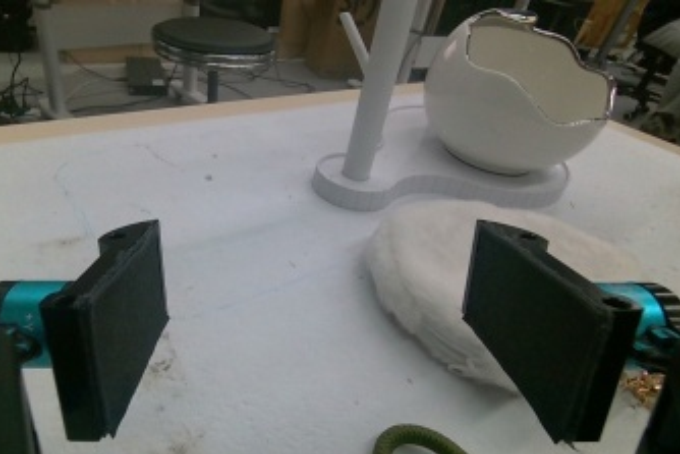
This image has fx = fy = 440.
In this image, is the egg-shaped white bowl at pixel (518, 102) narrower than 50 millimetres? Answer yes or no.
No
which one is more distant the white fluffy round plush at pixel (418, 251) or the egg-shaped white bowl at pixel (518, 102)
The egg-shaped white bowl
What's the straight distance from the white fluffy round plush at pixel (418, 251) over to the egg-shaped white bowl at pixel (518, 102)? (in millimetres) Roughly is fine.
139 millimetres
